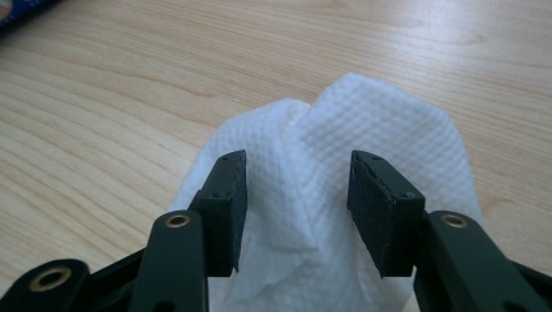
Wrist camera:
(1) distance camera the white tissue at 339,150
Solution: 106mm
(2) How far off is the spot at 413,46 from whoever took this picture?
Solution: 155mm
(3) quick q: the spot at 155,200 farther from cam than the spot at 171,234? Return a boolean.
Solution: true
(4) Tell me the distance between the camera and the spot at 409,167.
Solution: 104mm
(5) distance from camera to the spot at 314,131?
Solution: 111mm
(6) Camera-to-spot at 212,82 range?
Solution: 147mm
